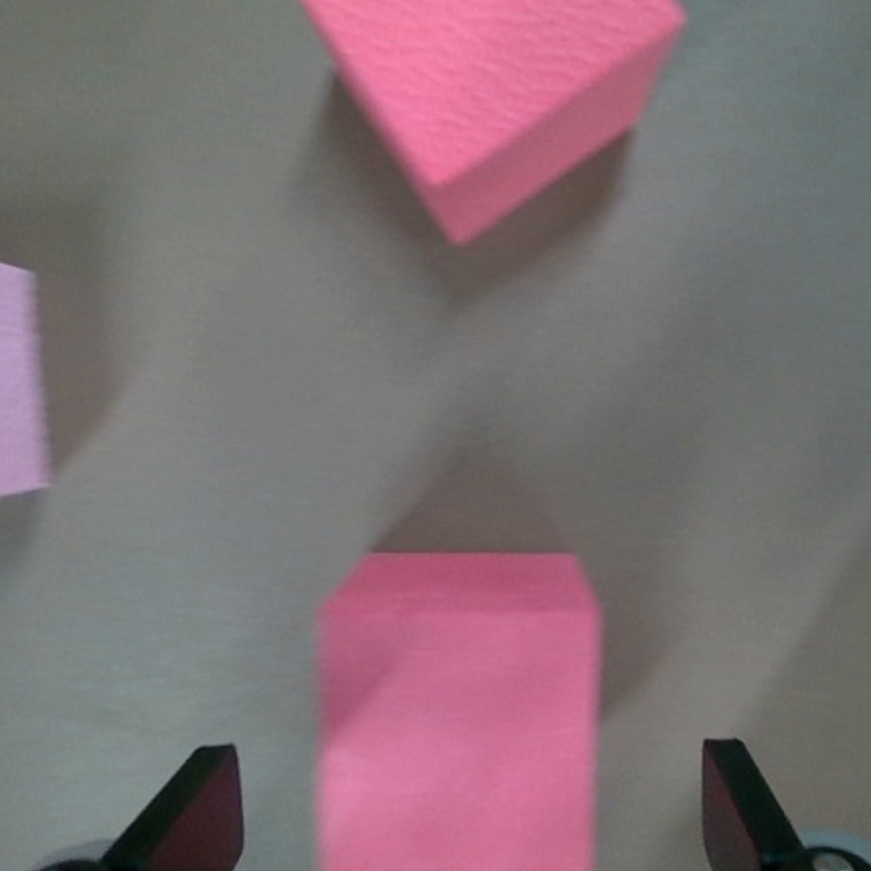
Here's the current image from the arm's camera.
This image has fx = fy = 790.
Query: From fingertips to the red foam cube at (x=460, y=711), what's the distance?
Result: around 0.9 cm
